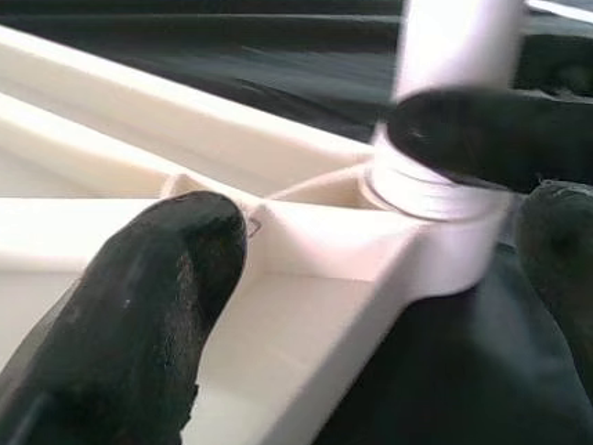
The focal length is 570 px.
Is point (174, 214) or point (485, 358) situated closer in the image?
point (174, 214)

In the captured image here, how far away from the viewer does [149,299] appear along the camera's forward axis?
67mm

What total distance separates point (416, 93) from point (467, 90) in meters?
0.018

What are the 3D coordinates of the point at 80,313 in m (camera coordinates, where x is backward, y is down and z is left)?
(-0.066, 0.010, 0.024)

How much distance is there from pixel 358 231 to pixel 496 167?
5.2cm

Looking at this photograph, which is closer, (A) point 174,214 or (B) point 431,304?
(A) point 174,214

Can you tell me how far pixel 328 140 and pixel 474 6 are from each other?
0.088 m

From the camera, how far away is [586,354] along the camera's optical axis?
0.257 feet

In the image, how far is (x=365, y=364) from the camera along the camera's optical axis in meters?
0.196

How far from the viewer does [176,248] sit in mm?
75

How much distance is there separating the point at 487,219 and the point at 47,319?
162mm

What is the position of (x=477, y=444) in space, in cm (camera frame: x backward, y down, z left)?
(-17.5, 6.9, -5.7)

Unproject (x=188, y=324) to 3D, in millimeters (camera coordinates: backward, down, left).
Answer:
(-77, 13, 14)

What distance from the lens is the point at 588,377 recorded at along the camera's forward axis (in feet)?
0.258

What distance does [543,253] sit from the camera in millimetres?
90

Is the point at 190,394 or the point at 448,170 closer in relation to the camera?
the point at 190,394

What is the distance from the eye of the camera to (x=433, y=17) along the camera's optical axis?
162mm

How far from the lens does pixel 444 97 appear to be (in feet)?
0.517

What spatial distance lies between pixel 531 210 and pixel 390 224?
0.297 ft

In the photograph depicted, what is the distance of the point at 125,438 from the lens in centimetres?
6.5
